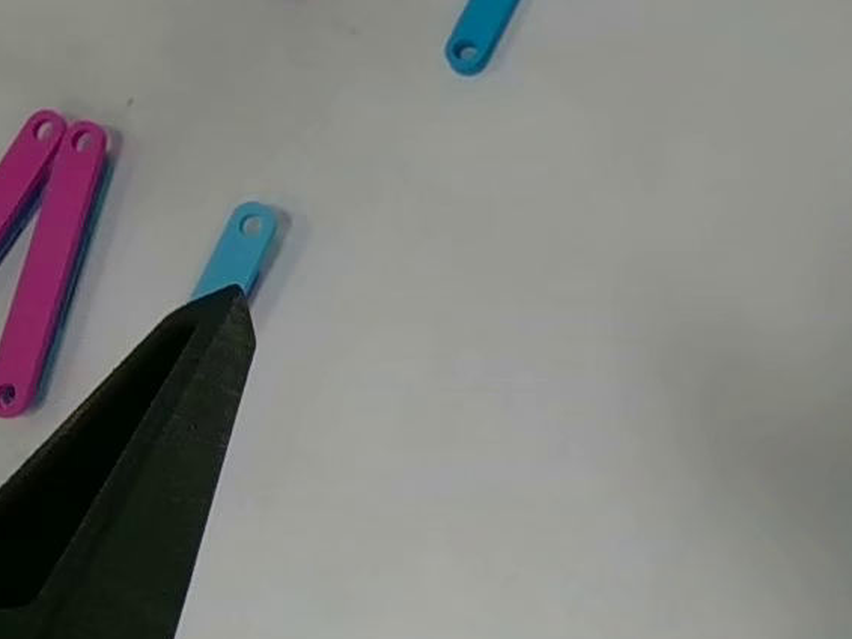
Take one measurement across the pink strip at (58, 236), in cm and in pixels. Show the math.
Physical size ≈ 13.0 cm
Edge pixels: (5, 417), (92, 123)
Size in the image = √((92 − 5)² + (417 − 123)²) = 307 px
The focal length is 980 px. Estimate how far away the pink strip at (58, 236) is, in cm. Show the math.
Distance from the camera = focal length × physical size / size in the image = 980 × 13.0 / 307 = 41.5 cm
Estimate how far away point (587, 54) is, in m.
0.405
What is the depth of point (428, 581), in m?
0.361
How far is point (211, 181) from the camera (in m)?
0.415
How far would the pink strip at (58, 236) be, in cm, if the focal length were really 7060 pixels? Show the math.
Distance from the camera = focal length × physical size / size in the image = 7060 × 13.0 / 307 = 299.0 cm
